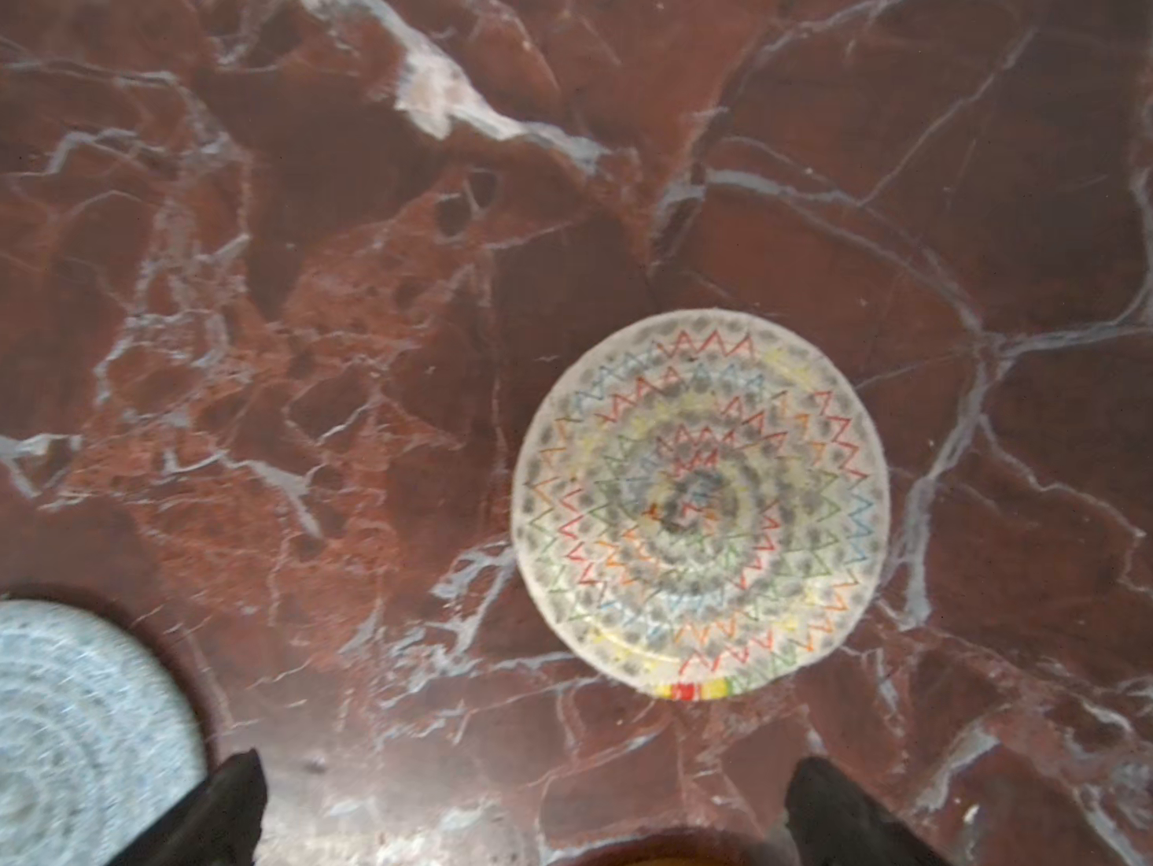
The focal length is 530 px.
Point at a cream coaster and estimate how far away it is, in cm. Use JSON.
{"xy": [700, 503], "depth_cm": 15.4}
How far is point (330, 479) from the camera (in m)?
0.16
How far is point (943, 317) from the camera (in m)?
0.16
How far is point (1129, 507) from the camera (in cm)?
15.6
